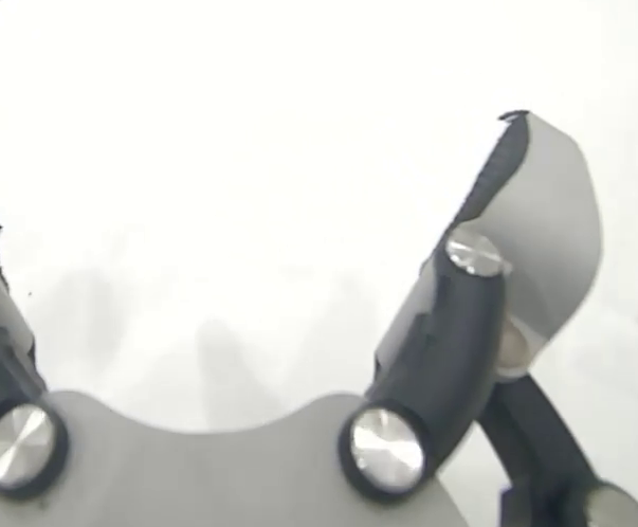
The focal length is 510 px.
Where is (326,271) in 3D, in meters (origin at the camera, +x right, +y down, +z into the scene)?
(0.003, 0.000, 0.235)

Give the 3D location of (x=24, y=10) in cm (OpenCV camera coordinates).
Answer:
(-31.0, -26.6, 41.1)

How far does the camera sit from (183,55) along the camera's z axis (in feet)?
1.06

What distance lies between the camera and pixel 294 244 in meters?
0.24

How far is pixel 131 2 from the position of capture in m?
0.38

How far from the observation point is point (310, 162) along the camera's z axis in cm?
26.4

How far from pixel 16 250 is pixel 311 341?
0.597 ft

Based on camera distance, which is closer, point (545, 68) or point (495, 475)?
point (495, 475)

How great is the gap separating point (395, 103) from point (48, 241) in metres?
0.22

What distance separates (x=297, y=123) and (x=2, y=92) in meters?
0.27

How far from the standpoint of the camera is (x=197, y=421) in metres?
0.21

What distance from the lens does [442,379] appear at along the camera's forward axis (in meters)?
0.08

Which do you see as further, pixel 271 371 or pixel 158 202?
pixel 158 202

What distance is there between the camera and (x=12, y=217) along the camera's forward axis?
10.84 inches

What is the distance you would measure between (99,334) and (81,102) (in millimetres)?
188

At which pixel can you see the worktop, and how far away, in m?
(275, 10), 0.331 m

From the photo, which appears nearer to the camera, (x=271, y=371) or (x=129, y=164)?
(x=271, y=371)

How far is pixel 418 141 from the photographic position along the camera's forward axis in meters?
0.26
